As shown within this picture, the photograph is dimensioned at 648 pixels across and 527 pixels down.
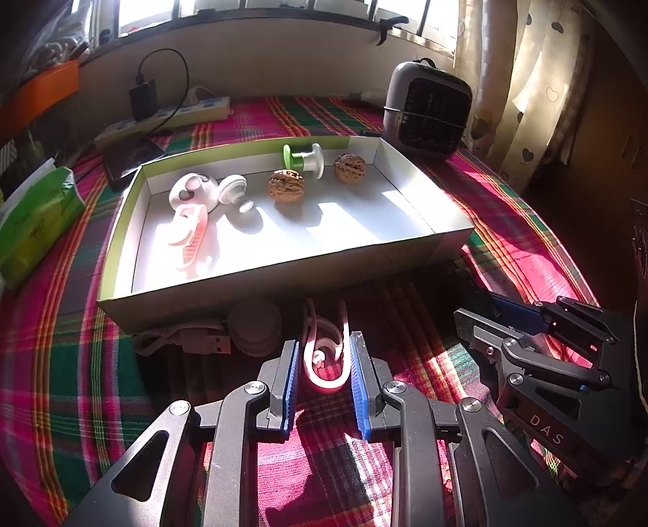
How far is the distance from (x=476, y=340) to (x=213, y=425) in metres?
0.136

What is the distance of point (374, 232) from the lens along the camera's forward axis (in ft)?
0.617

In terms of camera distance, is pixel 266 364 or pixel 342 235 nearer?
pixel 266 364

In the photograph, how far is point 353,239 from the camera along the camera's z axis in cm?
18.0

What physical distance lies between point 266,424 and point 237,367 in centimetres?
5.8

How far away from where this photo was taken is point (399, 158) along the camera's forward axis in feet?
0.708

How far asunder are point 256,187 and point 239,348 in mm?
146

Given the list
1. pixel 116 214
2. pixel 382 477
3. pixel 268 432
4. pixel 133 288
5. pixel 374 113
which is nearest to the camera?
pixel 268 432

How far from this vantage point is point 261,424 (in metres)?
0.066

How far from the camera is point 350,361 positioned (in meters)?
0.111

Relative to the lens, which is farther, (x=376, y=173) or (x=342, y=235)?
(x=376, y=173)

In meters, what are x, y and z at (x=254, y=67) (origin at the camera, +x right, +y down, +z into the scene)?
(-0.143, -0.427, 0.365)

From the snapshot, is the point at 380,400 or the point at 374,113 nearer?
the point at 380,400

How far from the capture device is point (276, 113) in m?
0.352

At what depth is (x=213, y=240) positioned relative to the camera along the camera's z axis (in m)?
0.163

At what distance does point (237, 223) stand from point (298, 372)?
4.80 inches

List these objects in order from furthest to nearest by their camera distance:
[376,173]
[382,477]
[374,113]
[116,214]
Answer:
[374,113], [376,173], [116,214], [382,477]

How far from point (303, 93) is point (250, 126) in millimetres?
245

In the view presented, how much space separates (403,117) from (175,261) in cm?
29.1

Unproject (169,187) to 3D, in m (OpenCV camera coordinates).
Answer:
(-0.143, -0.082, 0.189)

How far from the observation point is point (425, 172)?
274 millimetres

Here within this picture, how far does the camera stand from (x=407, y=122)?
25.6 centimetres

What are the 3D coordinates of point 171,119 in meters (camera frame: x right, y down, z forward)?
(-0.242, -0.247, 0.284)
